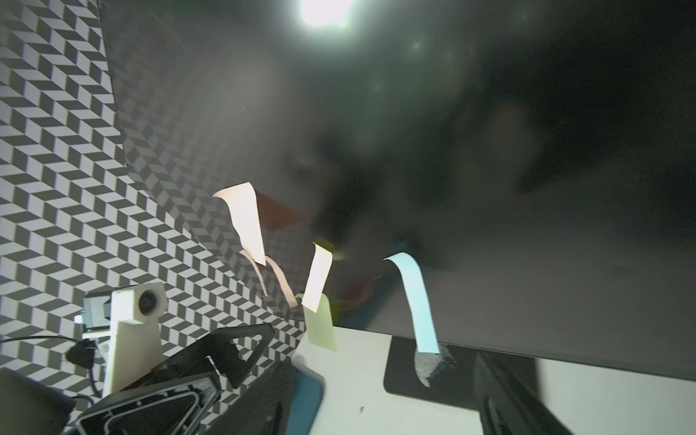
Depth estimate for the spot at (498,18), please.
about 7.4 centimeters

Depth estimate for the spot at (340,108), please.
about 11.7 centimeters

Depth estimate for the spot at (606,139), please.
about 8.1 centimeters

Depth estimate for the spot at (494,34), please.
about 7.7 centimeters

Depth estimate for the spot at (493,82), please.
about 8.5 centimeters

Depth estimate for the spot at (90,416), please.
about 16.2 centimeters

